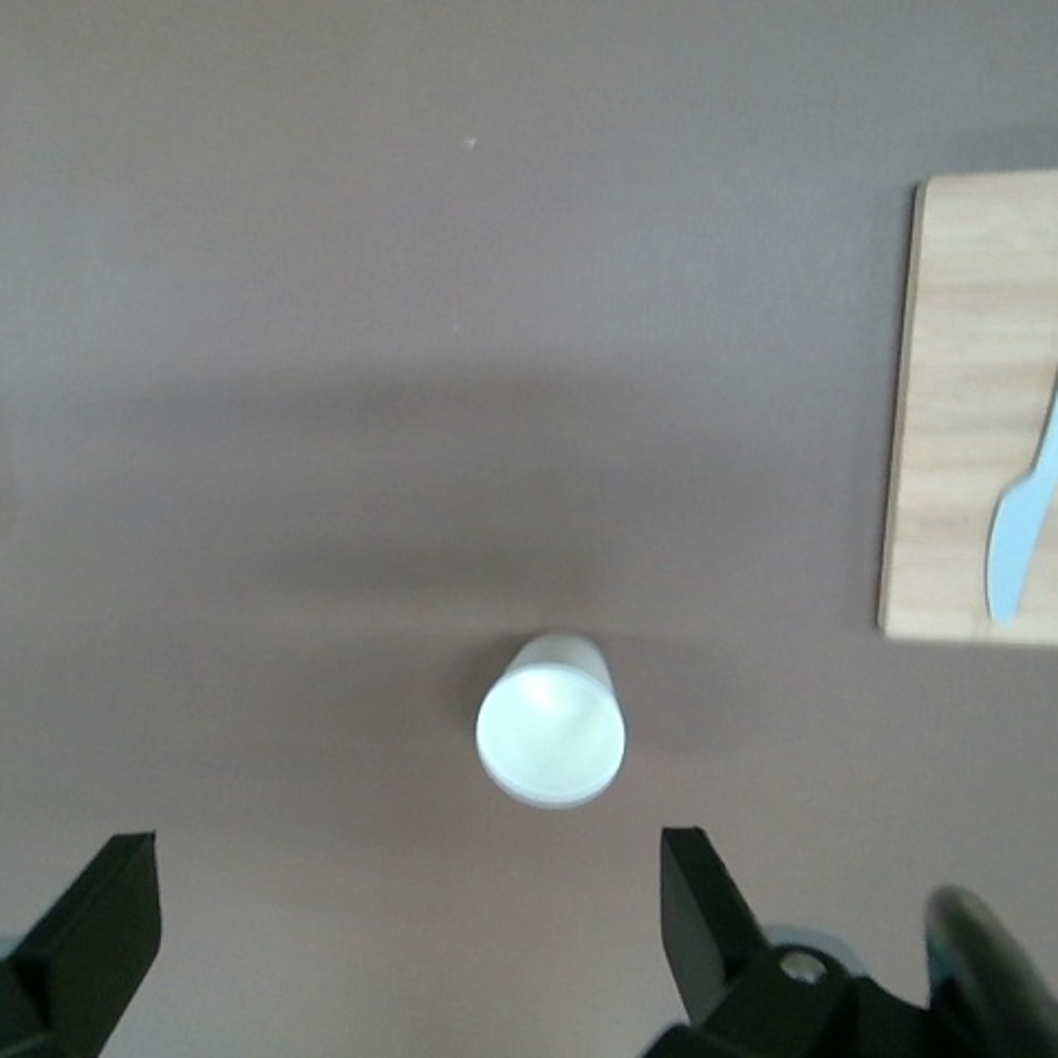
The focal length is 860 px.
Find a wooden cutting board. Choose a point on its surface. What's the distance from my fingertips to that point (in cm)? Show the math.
Where the fingertips would meet: pixel (409, 843), depth ≈ 16.4 cm
Wooden cutting board: pixel (1012, 247), depth ≈ 41.3 cm
Ahead = object depth − fingertip depth = 41.3 − 16.4 = 24.9 cm
Right of the fingertips ≈ 27.8 cm
Down from the fingertips ≈ -19.9 cm
Straight-line distance = √(ahead² + right² + down²) = √(24.9² + 27.8² + (-19.9)²) = 42.3 cm
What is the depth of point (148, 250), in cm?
50.2
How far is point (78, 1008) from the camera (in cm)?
11.9
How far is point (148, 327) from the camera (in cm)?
51.3
